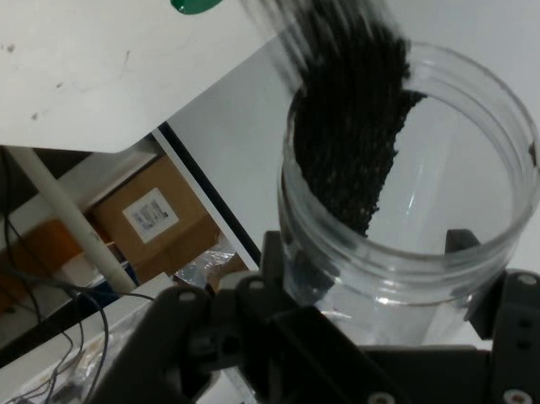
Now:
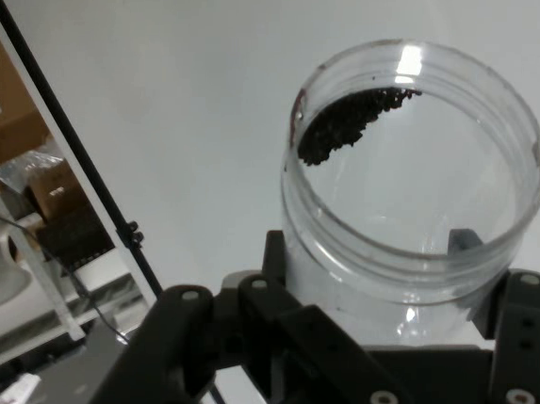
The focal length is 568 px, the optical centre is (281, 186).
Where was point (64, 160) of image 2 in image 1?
[235, 254]
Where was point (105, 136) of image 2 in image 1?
[267, 225]
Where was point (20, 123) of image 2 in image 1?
[195, 228]
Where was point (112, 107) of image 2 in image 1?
[270, 198]
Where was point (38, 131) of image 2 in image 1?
[210, 232]
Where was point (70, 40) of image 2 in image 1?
[226, 147]
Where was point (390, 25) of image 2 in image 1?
[527, 66]
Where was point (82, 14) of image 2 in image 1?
[233, 122]
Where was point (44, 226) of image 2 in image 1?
hidden
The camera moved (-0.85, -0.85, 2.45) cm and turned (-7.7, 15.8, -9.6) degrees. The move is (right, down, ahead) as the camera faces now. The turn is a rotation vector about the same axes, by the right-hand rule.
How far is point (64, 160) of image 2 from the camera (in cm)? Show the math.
Same point in image 1: (235, 254)
Lens distortion: small
Without the rotation = (235, 254) rotated by (7.7, -15.8, 9.6) degrees = (66, 156)
Disparity in y = 156 − 160 = -4 px, too small to triangulate
Estimated depth ≈ 144.0 cm
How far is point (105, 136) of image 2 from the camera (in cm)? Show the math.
Same point in image 1: (267, 225)
Lens distortion: small
Without the rotation = (267, 225) rotated by (7.7, -15.8, 9.6) degrees = (105, 132)
Disparity in y = 132 − 136 = -4 px, too small to triangulate
Estimated depth ≈ 96.4 cm
